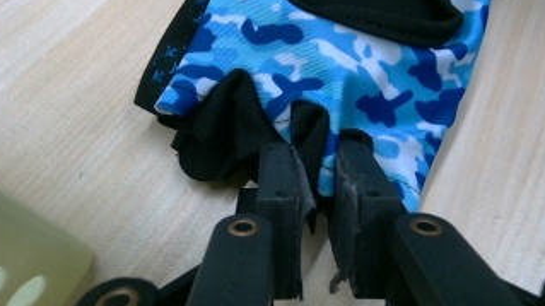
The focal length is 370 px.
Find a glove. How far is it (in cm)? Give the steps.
Location: (334, 47)
Endpoints: (193, 36), (469, 76)
Size in pixels = sqrt((469 - 193)^2 + (76 - 36)^2) = 279 px
True size: about 7.6 cm
Distance = focal length * true size / size in pixels = 370 * 7.6 / 279 = 10.1 cm
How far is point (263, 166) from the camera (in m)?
0.08
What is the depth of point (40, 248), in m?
0.08
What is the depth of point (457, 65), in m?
0.10
